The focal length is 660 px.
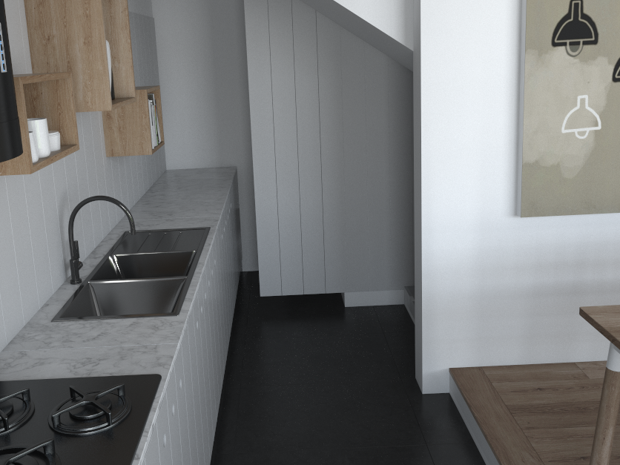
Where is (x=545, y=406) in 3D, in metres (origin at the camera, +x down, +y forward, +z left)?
(0.78, 3.11, -1.07)

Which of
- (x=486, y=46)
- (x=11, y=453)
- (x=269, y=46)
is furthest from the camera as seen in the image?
(x=269, y=46)

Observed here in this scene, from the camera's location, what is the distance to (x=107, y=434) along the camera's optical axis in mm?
1612

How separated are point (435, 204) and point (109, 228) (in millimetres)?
1687

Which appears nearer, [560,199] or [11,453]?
[11,453]

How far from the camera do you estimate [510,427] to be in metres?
2.96

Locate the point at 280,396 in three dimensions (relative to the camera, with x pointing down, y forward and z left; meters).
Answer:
(0.86, 3.53, 0.15)

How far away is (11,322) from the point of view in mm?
2160

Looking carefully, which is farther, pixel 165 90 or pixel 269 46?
pixel 165 90

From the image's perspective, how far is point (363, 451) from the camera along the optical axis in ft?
10.0

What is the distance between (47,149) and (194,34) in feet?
10.9

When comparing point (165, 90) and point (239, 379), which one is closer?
point (239, 379)

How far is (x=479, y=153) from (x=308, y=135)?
143 centimetres

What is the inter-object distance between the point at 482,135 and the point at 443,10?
0.62 meters

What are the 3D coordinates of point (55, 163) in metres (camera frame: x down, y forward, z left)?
(-0.28, 2.61, 1.04)

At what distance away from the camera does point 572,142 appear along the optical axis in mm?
3141

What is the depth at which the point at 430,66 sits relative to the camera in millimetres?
3063

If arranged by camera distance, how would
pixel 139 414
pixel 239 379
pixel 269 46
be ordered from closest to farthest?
pixel 139 414 < pixel 239 379 < pixel 269 46

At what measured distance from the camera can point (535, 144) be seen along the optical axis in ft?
10.3

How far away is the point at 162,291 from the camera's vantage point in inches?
106

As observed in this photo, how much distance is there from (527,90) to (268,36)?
178 centimetres

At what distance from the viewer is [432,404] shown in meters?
3.42

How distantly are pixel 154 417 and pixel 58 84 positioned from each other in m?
1.11
